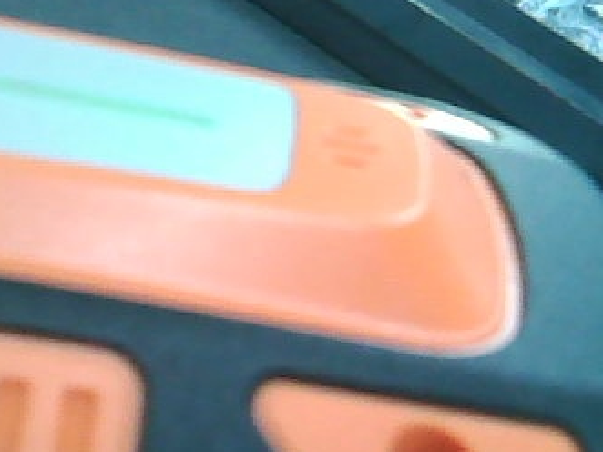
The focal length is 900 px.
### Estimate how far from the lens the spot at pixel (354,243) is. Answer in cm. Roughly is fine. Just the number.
7

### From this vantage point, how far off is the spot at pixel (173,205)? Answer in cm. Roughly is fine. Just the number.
7

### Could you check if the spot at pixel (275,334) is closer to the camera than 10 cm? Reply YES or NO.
YES

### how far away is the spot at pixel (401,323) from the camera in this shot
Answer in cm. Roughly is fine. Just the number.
6

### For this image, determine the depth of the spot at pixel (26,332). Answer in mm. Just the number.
60

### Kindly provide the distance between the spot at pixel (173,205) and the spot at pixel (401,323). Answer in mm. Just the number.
19

